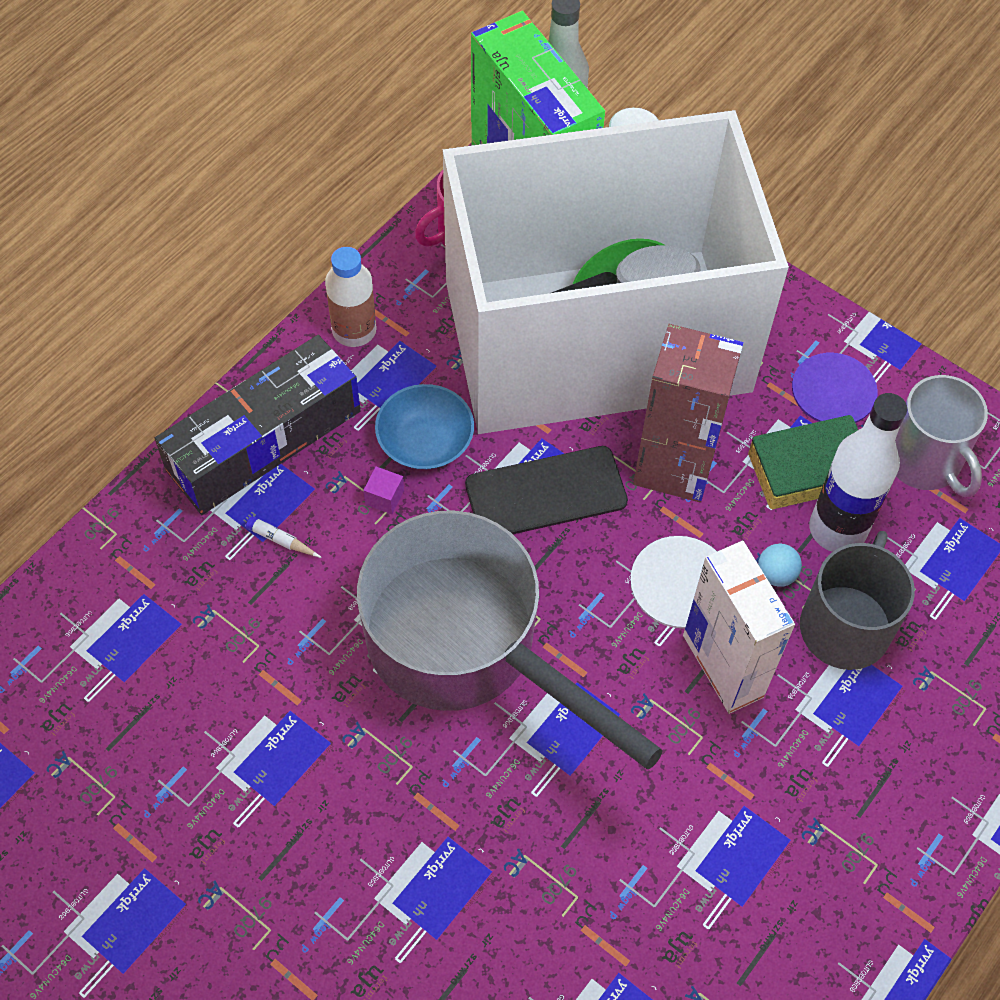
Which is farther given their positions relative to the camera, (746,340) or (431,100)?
(431,100)

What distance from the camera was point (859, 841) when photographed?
1.461 meters

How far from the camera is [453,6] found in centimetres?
292.1

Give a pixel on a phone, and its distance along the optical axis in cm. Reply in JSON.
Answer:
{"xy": [548, 490], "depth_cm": 162.6}

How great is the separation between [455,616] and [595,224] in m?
0.460

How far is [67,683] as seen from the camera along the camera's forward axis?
60.05 inches

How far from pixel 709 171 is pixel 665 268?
5.46 inches

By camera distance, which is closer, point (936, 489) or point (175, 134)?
point (936, 489)

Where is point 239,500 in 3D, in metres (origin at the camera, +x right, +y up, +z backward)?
(-0.268, -0.001, -1.624)

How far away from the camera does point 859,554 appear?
1518 millimetres

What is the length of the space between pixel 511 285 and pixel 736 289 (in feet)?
1.054

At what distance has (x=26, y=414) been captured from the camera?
2483 millimetres

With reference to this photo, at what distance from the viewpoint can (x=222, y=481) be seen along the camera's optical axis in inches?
62.69

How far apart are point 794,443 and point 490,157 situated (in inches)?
16.75

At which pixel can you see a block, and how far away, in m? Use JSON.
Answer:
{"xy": [383, 490], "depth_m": 1.598}

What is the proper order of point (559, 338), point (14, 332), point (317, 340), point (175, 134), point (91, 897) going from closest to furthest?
point (91, 897), point (559, 338), point (317, 340), point (14, 332), point (175, 134)

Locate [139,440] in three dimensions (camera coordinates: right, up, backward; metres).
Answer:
(-0.562, 0.093, -2.463)

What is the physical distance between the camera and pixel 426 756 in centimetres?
149.5

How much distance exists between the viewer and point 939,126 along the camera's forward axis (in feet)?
9.174
